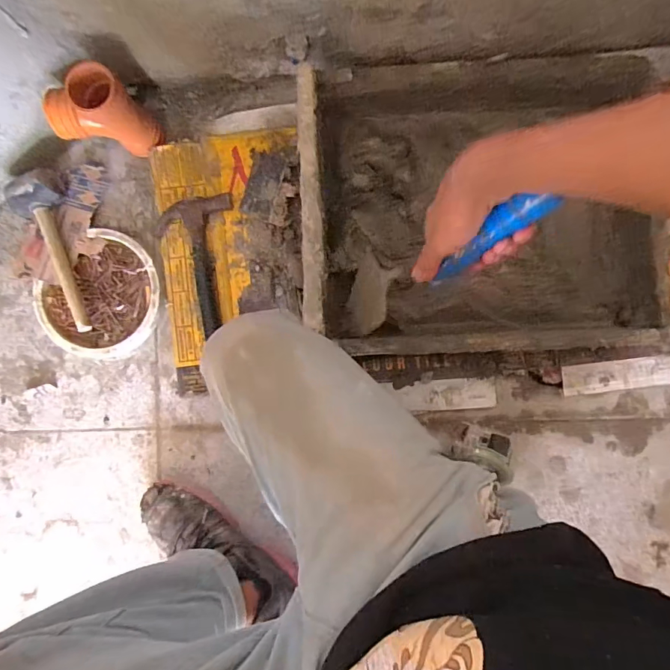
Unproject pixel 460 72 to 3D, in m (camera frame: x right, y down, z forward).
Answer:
(0.170, -0.354, 0.594)

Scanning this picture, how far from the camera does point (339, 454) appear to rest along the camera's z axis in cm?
41.1

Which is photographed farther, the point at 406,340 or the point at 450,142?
the point at 450,142

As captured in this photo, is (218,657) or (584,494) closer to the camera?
(218,657)

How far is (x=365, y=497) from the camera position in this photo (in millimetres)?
397

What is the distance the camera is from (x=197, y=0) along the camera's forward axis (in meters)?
0.54

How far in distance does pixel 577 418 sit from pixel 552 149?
0.51 metres

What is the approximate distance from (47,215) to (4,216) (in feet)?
0.33

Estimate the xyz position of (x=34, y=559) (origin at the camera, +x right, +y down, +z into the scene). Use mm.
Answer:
(-487, 364, 704)

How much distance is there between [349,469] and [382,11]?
0.56 m

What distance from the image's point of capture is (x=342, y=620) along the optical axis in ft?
1.20

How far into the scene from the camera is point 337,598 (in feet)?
1.23

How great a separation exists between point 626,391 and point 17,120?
0.98 m

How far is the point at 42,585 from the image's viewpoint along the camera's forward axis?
2.317 ft

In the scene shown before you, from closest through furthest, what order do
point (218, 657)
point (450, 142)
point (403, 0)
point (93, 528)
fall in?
point (218, 657) < point (403, 0) < point (450, 142) < point (93, 528)

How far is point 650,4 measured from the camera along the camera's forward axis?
0.54 meters

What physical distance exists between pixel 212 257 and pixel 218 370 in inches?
10.46

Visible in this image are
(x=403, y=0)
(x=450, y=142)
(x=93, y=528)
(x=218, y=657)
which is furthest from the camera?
(x=93, y=528)

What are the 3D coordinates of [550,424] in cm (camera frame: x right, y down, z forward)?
(32.8, 13.7, 66.9)

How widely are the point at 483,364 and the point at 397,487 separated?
0.33m

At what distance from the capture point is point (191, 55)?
0.62m

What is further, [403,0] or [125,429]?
[125,429]

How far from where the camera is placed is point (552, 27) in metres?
0.59
